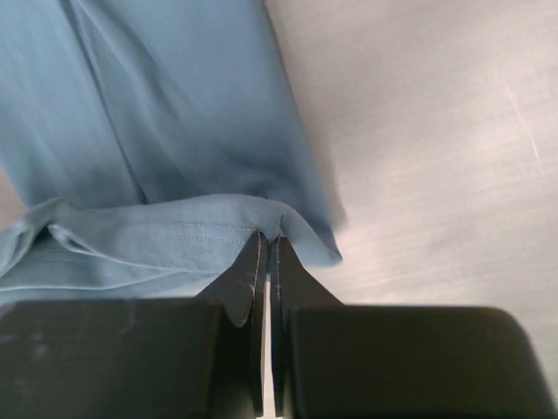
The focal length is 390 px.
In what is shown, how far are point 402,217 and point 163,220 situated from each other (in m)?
0.141

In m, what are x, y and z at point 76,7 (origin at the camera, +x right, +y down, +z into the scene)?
(-0.121, -0.120, 0.222)

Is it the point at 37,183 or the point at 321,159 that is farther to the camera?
the point at 37,183

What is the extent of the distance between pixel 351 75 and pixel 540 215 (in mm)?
131

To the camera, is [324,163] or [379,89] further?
[324,163]

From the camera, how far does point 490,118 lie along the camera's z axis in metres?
0.199

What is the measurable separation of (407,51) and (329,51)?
40 millimetres

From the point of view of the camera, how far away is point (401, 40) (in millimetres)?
195

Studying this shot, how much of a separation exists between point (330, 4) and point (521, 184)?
0.141 m

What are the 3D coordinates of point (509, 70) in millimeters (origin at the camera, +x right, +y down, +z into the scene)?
(115, -70, 189)

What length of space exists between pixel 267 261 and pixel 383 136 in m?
0.131

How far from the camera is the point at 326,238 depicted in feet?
0.785

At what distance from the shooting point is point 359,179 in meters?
0.229

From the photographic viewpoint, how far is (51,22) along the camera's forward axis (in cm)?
22.8

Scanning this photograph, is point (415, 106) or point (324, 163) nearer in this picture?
point (415, 106)

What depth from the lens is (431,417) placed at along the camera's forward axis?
1.17 inches

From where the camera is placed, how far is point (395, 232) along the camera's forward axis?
0.777 feet

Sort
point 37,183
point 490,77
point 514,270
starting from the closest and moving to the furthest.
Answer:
1. point 490,77
2. point 514,270
3. point 37,183

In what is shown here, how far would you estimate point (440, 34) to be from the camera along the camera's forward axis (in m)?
0.190

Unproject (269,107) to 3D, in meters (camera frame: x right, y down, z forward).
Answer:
(-0.006, -0.058, 0.216)

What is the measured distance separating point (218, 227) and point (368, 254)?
10.5 centimetres

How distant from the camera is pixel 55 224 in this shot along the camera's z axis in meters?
0.244

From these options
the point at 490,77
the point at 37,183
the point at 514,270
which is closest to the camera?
the point at 490,77
